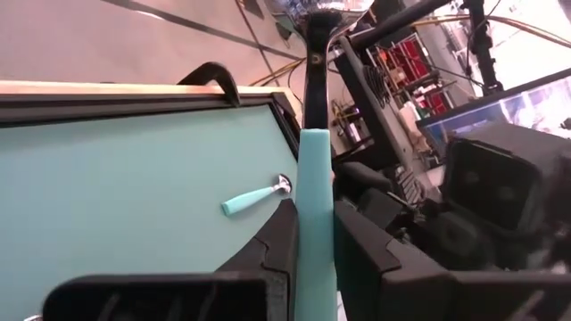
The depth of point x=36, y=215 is 21 cm.
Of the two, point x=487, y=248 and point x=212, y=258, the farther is point x=212, y=258.
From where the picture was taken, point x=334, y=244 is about 9 cm away.
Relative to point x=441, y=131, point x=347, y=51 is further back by 17 cm.
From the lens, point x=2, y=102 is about 21 cm away.
